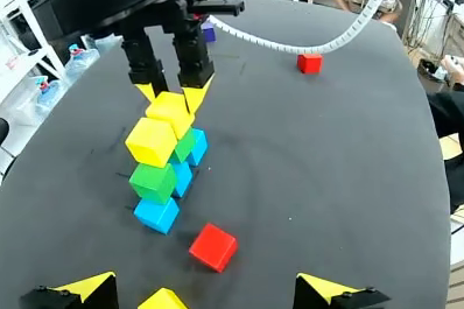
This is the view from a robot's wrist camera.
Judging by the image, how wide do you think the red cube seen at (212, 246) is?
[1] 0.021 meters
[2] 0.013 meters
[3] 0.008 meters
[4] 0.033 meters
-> [4]
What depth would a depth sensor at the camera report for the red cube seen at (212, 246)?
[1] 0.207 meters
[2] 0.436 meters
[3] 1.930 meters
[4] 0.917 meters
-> [1]
